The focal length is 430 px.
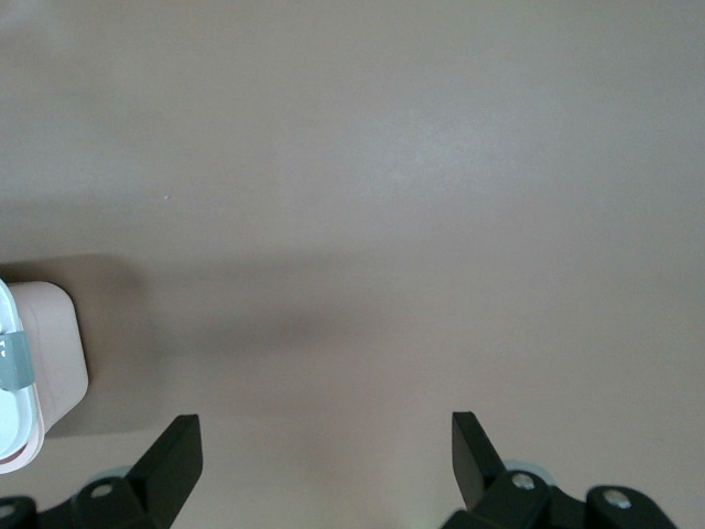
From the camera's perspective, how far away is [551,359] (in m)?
0.621

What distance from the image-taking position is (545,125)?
568 mm

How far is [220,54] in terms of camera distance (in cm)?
56.5

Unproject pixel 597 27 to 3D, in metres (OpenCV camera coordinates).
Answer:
(0.314, -0.310, 0.547)

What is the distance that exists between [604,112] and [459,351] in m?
0.379

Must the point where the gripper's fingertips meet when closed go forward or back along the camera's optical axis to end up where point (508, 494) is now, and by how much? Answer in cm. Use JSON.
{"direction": "back", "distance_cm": 6.4}

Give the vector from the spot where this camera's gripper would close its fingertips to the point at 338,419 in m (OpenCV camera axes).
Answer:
(-0.014, 0.172, 0.482)

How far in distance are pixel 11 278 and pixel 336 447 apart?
545 mm

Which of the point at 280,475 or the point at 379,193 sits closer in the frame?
the point at 379,193

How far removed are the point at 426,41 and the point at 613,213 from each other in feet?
1.131

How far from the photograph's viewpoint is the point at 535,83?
0.560m

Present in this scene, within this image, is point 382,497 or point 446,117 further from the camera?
point 382,497

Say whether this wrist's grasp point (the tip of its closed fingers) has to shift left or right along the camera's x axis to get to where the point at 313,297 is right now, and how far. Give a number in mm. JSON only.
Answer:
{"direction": "left", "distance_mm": 50}

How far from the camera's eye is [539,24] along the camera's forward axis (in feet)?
1.798

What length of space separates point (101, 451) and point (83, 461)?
0.119 ft

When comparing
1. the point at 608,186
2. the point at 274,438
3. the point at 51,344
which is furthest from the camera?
the point at 274,438

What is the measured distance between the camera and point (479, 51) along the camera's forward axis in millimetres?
555

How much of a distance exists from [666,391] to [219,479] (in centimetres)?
69.3

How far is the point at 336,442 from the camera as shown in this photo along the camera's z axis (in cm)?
65.2

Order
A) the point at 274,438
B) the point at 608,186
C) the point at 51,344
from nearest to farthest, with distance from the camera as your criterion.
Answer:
1. the point at 51,344
2. the point at 608,186
3. the point at 274,438

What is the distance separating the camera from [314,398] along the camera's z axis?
0.641 m

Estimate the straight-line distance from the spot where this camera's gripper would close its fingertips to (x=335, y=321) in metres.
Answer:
0.458

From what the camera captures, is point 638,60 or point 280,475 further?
point 280,475

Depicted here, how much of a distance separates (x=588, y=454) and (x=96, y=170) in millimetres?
836

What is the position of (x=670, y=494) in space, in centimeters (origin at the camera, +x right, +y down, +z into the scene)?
(48.4, 35.1, 65.1)

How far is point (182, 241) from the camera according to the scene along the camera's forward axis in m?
0.608

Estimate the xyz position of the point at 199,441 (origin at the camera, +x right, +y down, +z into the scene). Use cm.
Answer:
(-6.2, 7.0, 16.9)
